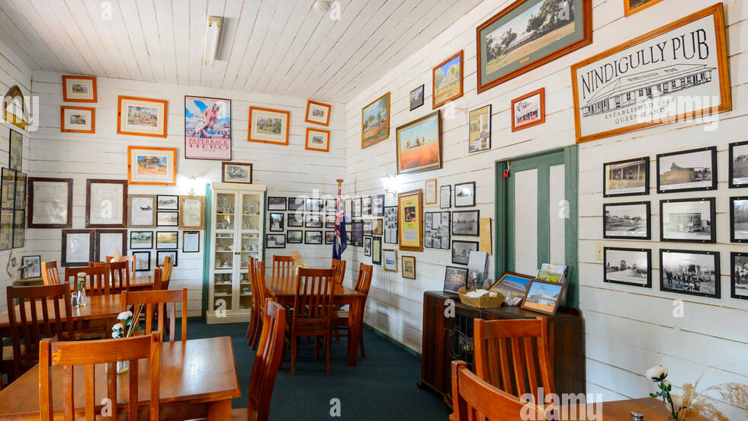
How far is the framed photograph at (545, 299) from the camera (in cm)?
299.6
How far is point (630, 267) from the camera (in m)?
2.564
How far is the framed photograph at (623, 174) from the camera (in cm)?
256.4
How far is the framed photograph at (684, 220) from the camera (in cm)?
224.6
